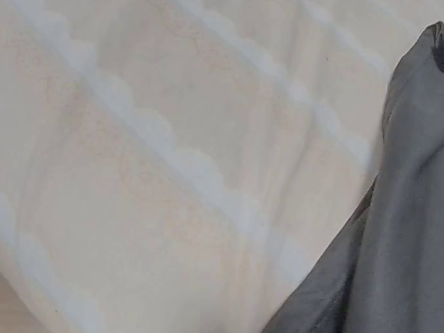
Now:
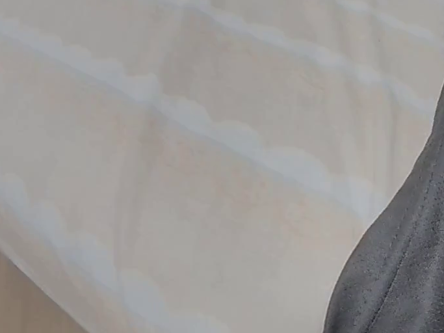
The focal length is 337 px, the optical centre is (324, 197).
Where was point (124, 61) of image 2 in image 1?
[73, 19]
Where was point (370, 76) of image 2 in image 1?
[301, 94]
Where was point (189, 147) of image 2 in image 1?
[105, 128]
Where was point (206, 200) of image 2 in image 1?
[106, 185]
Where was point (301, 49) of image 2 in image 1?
[246, 49]
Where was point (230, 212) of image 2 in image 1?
[125, 201]
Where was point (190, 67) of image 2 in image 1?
[132, 42]
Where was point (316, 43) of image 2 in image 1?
[262, 46]
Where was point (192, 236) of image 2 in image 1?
[86, 215]
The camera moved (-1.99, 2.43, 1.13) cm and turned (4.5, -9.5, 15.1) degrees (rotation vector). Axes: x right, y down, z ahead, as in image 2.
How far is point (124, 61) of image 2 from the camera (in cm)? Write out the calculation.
Match in image 1: (73, 19)
Lens distortion: too large to triangulate
Depth by eye ≈ 15.5 cm
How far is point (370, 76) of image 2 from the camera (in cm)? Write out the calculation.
Match in image 1: (301, 94)
Lens distortion: too large to triangulate
Depth by eye ≈ 17.7 cm
